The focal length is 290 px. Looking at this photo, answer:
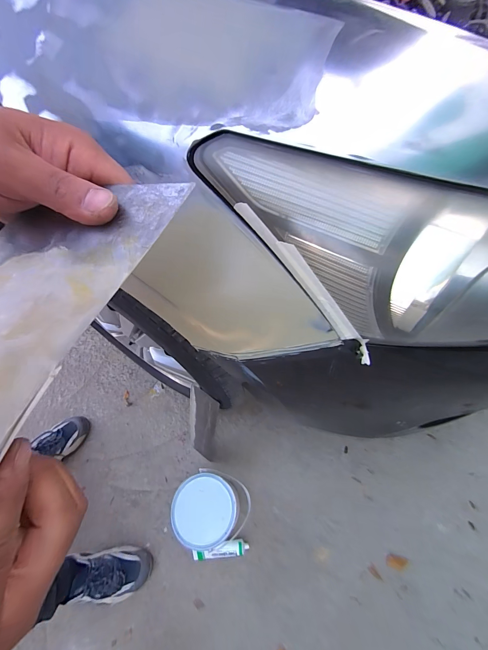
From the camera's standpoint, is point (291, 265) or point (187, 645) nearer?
point (291, 265)

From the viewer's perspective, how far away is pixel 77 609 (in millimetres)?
679

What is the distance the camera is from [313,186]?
0.263 meters

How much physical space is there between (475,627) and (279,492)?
20.74 inches

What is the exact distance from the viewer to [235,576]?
28.62 inches

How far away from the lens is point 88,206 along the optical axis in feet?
0.530

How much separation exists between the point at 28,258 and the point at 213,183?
174mm

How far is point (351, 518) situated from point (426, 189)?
85.1 cm

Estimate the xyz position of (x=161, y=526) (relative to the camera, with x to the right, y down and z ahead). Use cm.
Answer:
(-23.1, 56.3, 79.7)

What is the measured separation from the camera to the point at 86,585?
0.667 metres

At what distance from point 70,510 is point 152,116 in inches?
12.55

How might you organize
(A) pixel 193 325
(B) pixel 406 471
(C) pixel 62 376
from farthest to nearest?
(C) pixel 62 376 → (B) pixel 406 471 → (A) pixel 193 325

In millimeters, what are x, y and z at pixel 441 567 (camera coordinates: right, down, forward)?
(509, 625, 733)

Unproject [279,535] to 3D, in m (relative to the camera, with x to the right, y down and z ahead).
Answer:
(0.094, 0.563, 0.762)

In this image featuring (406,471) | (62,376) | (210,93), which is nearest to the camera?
(210,93)

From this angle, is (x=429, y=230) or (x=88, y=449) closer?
(x=429, y=230)

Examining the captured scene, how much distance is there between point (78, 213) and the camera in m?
0.163

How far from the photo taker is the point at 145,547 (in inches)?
30.07

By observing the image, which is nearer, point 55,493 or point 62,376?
point 55,493

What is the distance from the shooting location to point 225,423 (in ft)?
3.095

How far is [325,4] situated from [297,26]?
0.110 ft

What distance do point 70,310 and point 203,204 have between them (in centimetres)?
18.5

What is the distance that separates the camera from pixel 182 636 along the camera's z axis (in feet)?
2.235
